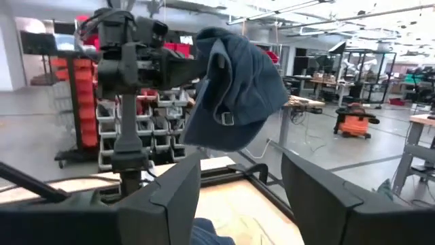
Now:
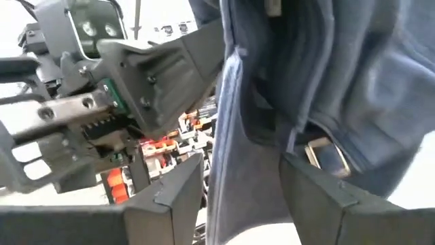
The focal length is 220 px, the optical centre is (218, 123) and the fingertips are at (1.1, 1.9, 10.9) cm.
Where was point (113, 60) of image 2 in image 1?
[165, 56]
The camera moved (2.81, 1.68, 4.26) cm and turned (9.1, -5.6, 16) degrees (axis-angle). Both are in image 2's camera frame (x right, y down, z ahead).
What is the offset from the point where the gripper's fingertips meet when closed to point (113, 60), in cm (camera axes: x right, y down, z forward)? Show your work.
In image 1: (165, 56)
Lens distortion: small
Without the rotation = (165, 56) rotated by (-9.1, 5.6, -16) degrees = (177, 107)
Shift in x = 177 − 113 = 64 px
Pixels from centre = 177 − 218 = -41 px
Depth = (focal length × move right − pixels from centre × move ahead) ÷ shift = (220 × 2.81 − (-41) × 4.26) ÷ 64 = (618.2 − (-174.66)) ÷ 64 = 792.86 ÷ 64 = 12.4 cm
Right of the camera = (x − centre x) × depth ÷ focal length = (113 − 218) × 12.4 ÷ 220 = -5.9 cm
Down from the camera = (y − centre y) × depth ÷ focal length = (60 − 123) × 12.4 ÷ 220 = -3.6 cm
From the fingertips = (right, down, depth) − fingertips = (-5.9, -3.6, 12.4) − (1.1, 1.9, 10.9) = (-7.0, -5.5, 1.5) cm
Between the fingers? no
